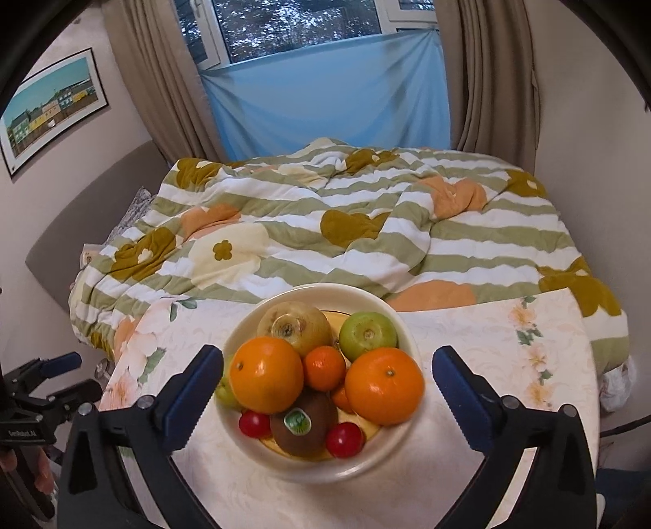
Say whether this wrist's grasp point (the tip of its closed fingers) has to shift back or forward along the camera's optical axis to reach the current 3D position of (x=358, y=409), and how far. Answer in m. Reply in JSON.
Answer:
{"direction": "forward", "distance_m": 0.029}

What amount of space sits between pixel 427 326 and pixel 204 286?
0.618 m

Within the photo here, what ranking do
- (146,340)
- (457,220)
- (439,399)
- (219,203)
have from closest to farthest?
(439,399) < (146,340) < (457,220) < (219,203)

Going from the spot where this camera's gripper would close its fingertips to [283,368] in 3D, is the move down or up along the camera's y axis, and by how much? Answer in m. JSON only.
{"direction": "down", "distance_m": 0.025}

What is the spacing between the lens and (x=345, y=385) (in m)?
0.169

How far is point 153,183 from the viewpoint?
3.883ft

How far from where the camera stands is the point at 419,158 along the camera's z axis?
2.904 feet

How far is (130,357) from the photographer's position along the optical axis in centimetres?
29.6

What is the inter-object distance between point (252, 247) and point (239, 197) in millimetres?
246

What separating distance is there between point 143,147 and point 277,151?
89.0 cm

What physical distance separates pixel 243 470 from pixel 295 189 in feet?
2.619

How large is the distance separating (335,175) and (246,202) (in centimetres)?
36.2

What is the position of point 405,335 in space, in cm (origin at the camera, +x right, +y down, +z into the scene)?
(7.1, 5.2, 21.3)

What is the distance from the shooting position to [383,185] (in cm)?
78.7

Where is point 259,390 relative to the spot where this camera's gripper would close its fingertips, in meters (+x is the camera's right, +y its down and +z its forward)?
(-0.046, 0.039, 0.023)

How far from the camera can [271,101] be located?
3.658 ft

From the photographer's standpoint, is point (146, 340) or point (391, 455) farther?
point (146, 340)

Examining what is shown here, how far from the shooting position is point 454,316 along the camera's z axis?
26.5 centimetres

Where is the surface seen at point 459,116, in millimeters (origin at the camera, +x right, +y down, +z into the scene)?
(638, -775, 887)

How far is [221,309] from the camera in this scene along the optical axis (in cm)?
33.4

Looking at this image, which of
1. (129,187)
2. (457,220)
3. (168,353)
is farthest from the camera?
(129,187)

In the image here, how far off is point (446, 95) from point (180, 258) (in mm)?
1416

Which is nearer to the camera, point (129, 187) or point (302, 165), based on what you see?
point (302, 165)

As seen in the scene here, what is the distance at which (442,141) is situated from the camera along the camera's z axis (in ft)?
3.672

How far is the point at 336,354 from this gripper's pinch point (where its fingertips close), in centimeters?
6.6

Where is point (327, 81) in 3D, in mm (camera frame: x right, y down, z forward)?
(6, -1011, 993)
